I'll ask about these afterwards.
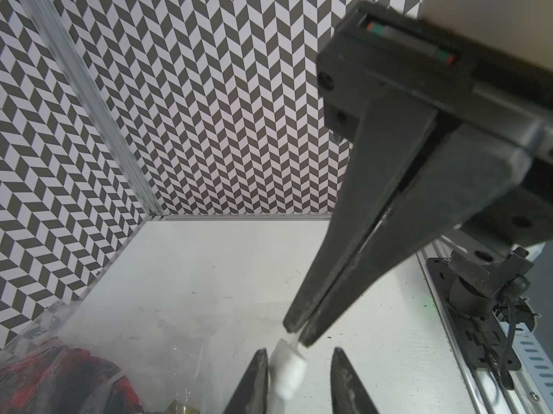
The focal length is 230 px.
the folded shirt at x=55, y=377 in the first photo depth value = 34.1 cm
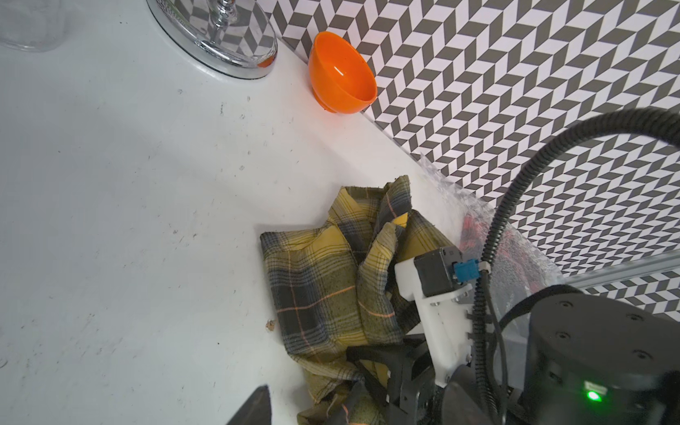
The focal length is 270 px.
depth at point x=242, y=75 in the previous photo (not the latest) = 47.6 cm
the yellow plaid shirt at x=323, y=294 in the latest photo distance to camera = 26.9 cm
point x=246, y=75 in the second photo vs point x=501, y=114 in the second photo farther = point x=501, y=114 in the second photo
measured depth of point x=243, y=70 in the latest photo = 36.3 cm
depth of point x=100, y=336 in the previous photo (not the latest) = 41.2 cm
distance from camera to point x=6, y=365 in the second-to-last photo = 35.4 cm
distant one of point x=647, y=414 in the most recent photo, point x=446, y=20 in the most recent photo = point x=446, y=20 in the most recent photo
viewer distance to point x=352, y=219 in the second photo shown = 33.9 cm
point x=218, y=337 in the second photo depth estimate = 23.5 cm
